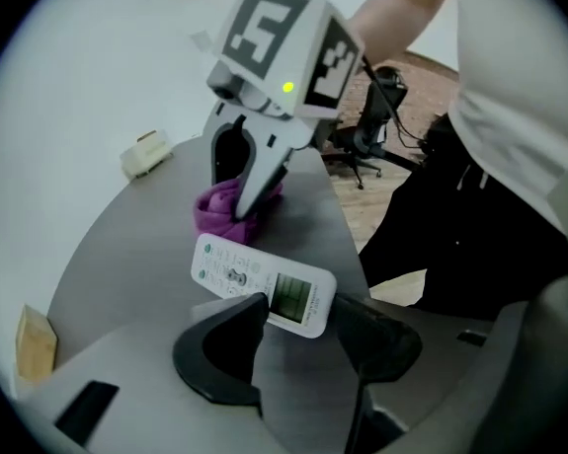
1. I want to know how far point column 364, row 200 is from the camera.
114.4 centimeters
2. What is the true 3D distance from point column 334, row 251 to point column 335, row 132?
130.3 centimeters
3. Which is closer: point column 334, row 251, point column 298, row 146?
point column 298, row 146
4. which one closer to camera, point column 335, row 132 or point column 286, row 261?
point column 286, row 261
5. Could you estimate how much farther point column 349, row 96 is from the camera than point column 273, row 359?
95.8 centimeters
